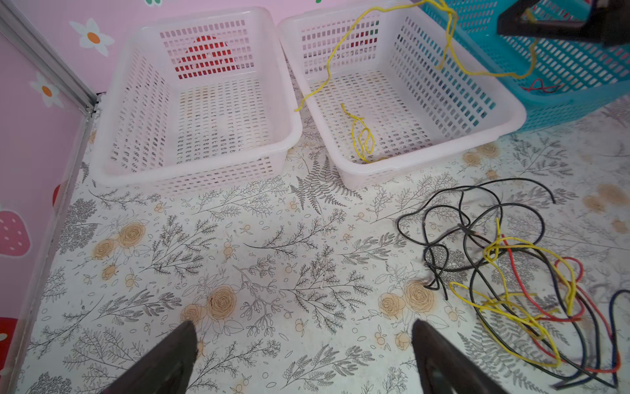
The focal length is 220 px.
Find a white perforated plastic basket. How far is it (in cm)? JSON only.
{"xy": [200, 127], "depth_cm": 42.5}
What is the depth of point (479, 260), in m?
0.293
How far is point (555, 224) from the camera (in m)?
0.326
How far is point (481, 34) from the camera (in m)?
0.530
